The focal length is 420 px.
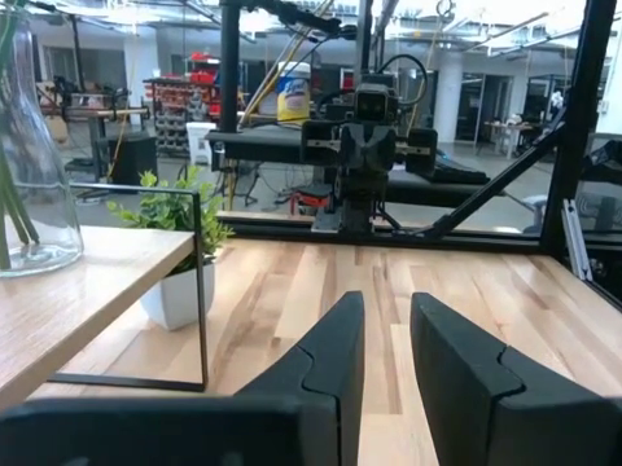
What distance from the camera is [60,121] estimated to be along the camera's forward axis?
406.8cm

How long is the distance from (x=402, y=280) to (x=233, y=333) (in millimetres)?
266

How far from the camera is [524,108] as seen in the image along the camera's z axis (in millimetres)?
3599

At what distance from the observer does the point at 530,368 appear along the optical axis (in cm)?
6.3

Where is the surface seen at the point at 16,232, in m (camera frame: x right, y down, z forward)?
(-0.166, 0.000, 0.253)

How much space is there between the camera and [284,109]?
1435 mm

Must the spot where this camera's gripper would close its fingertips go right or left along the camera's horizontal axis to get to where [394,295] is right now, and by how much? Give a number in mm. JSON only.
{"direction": "right", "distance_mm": 95}

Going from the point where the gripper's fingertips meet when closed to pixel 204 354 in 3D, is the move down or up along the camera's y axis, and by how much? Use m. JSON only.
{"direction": "down", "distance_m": 0.085}

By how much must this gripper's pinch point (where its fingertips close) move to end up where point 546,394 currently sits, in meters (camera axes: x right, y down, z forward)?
(0.012, 0.002, -0.053)

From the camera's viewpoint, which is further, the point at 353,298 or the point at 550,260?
the point at 550,260

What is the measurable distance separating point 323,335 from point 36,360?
0.158m

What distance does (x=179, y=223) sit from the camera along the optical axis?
44.3 centimetres

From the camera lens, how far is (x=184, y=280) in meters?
0.464

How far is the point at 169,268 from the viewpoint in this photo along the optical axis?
295 millimetres

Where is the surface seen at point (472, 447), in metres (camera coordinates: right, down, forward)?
(0.025, 0.034, 0.063)

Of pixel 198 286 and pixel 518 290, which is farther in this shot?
pixel 518 290

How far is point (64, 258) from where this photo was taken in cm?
27.3

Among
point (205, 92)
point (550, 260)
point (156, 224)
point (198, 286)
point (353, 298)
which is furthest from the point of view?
point (205, 92)

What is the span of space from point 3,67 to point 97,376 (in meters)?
0.275

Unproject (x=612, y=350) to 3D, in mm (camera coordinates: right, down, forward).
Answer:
(345, 134, 444)

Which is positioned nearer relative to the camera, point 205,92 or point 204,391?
point 204,391

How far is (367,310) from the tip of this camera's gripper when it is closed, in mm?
430

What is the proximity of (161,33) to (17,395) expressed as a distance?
4609mm

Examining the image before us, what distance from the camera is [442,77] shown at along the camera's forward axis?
146.48 inches

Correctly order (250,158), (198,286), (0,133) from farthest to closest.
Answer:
(250,158) > (198,286) > (0,133)

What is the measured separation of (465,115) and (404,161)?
140.99 inches

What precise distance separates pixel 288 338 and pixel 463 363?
41.3cm
